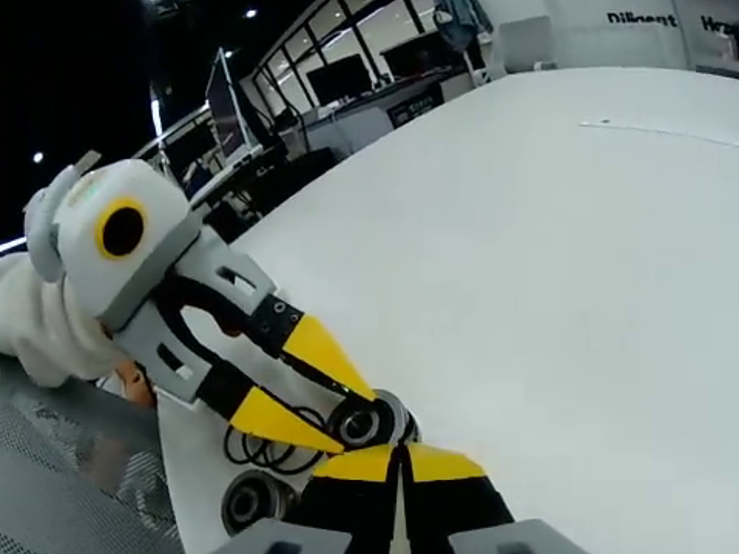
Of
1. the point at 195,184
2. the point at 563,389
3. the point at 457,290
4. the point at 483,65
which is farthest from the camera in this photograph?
the point at 195,184

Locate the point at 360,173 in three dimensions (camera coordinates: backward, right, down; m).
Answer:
(-0.523, -0.016, -0.171)

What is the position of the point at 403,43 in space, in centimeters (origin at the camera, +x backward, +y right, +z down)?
(-249.1, 27.8, -219.0)

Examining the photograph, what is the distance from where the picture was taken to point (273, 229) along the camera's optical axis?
504 millimetres

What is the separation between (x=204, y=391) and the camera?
0.125 metres

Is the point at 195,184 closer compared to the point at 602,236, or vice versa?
the point at 602,236

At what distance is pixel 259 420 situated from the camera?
122 mm

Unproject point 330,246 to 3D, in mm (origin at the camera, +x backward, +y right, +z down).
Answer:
(-342, -41, -32)

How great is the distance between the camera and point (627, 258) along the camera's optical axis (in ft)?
0.495

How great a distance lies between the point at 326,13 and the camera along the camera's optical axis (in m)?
3.238

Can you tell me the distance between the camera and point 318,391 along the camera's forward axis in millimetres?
188

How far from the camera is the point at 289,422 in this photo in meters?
0.124

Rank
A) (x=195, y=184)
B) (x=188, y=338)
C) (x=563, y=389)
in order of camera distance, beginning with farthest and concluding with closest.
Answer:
(x=195, y=184)
(x=188, y=338)
(x=563, y=389)

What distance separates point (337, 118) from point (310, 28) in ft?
9.255

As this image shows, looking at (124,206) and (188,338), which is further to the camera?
(188,338)

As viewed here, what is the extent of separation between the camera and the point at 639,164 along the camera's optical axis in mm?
212

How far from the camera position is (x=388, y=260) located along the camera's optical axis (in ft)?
0.883

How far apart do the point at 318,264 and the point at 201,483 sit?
225 mm

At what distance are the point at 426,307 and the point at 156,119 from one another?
556.8 centimetres

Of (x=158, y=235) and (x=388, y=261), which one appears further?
(x=388, y=261)

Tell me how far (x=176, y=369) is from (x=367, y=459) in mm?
107

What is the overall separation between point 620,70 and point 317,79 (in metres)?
2.276

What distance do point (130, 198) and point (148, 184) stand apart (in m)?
0.013
